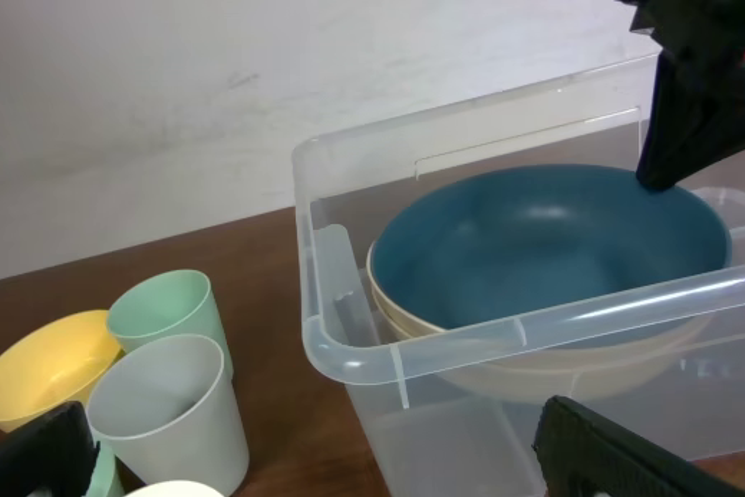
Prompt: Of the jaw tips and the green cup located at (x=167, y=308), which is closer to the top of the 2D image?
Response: The green cup located at (x=167, y=308) is nearer the top of the 2D image than the jaw tips.

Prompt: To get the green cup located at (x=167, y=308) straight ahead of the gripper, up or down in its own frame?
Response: To aim directly at the green cup located at (x=167, y=308), the end effector must shift, in its own frame, down.

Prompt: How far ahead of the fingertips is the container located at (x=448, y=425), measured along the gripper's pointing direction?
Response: The container located at (x=448, y=425) is 7.6 cm ahead.

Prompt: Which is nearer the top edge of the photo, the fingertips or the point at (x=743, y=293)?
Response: The point at (x=743, y=293) is closer to the top edge than the fingertips.

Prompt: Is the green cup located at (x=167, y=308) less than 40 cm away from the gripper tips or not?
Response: Yes.

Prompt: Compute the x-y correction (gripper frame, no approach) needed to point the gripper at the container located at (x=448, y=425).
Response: Move the gripper 5.5 cm to the right and 7.9 cm down.

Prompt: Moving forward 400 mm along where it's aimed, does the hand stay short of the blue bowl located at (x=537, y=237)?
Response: No.

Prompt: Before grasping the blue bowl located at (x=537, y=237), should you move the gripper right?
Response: Yes.

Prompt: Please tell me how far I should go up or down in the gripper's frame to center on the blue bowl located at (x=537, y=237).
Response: For the arm to point straight at the blue bowl located at (x=537, y=237), its up/down shift in the end effector's frame is 7.3 cm down.

